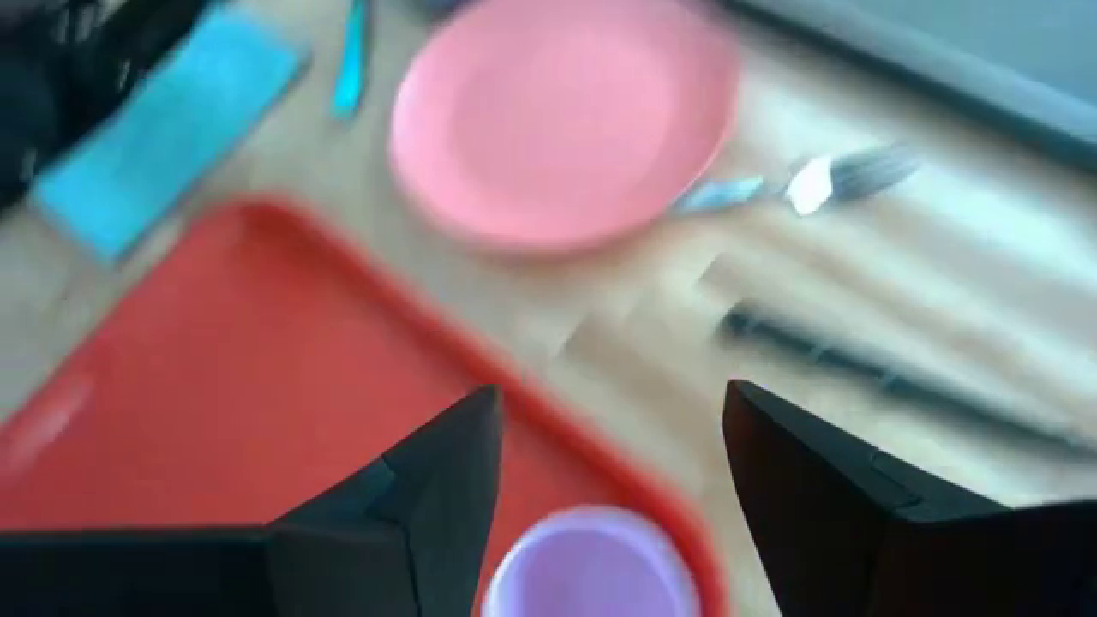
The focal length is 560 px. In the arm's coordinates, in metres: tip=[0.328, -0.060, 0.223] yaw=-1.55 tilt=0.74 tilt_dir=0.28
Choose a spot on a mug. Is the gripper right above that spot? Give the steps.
Mug: at (592, 564)
Where the gripper would land: (671, 475)
Gap right in the image ≈ -0.033 m
Gap up in the image ≈ -0.042 m
Image right, in the arm's axes = (cos(yaw), sin(yaw)) = (cos(-1.55), sin(-1.55)) = (0.021, -1.000)
Image up, in the arm's axes = (-sin(yaw), cos(yaw)) = (1.000, 0.021)
Move = gap right × image right + gap up × image up = -0.033 × (0.021, -1.000) + (-0.042) × (1.000, 0.021) = (-0.043, 0.032) m
Goal = tip + move = (0.328, -0.060) + (-0.043, 0.032) = (0.285, -0.028) m
Distance to move = √((-0.043)² + 0.032²) = 0.054 m
Lined up (within 0.02 m)? 0.054 ≥ 0.02, so no
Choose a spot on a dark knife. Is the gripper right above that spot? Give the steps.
Dark knife: at (892, 369)
Where the gripper would land: (671, 475)
Gap right in the image ≈ 0.132 m
Gap up in the image ≈ 0.057 m
Image right, in the arm's axes = (cos(yaw), sin(yaw)) = (cos(-1.55), sin(-1.55)) = (0.021, -1.000)
Image up, in the arm's axes = (-sin(yaw), cos(yaw)) = (1.000, 0.021)
Move = gap right × image right + gap up × image up = 0.132 × (0.021, -1.000) + 0.057 × (1.000, 0.021) = (0.060, -0.131) m
Goal = tip + move = (0.328, -0.060) + (0.060, -0.131) = (0.388, -0.191) m
Distance to move = √(0.060² + (-0.131)²) = 0.144 m
Lined up (within 0.02 m)? 0.144 ≥ 0.02, so no
